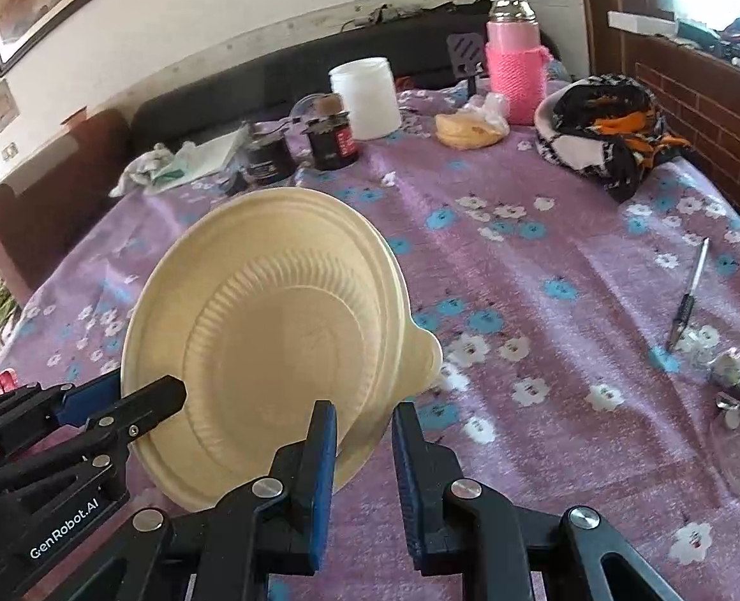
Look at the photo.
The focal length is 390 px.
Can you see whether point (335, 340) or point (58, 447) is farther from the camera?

point (335, 340)

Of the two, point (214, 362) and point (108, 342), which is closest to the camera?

point (214, 362)

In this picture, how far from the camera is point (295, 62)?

135.1 cm

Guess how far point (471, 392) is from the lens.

21.0 cm

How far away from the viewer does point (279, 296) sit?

19.0 cm

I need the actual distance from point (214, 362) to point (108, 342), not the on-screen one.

21.9 cm

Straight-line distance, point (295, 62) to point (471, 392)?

156.4 cm

